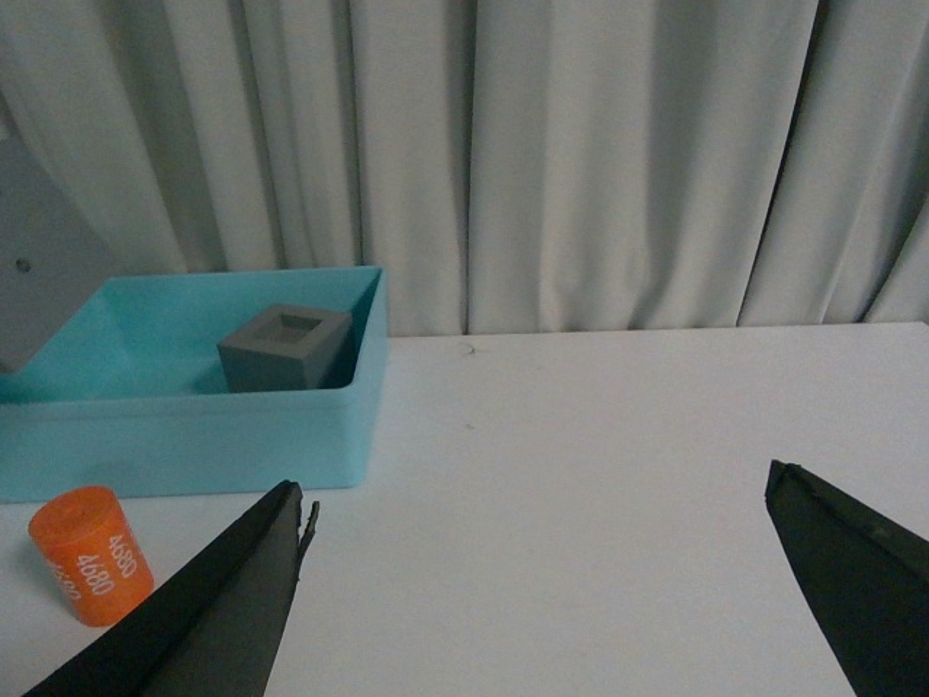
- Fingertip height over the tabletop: 27 centimeters.
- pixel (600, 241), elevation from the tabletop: 11 centimeters.
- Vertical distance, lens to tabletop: 34 centimeters.
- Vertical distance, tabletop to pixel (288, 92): 27 centimeters.
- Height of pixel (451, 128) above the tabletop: 23 centimeters.
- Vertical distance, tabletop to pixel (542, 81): 28 centimeters.
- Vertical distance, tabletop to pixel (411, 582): 0 centimeters.
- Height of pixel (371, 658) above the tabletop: 0 centimeters.
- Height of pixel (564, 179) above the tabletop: 18 centimeters.
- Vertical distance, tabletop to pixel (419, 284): 7 centimeters.
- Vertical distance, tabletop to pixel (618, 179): 18 centimeters.
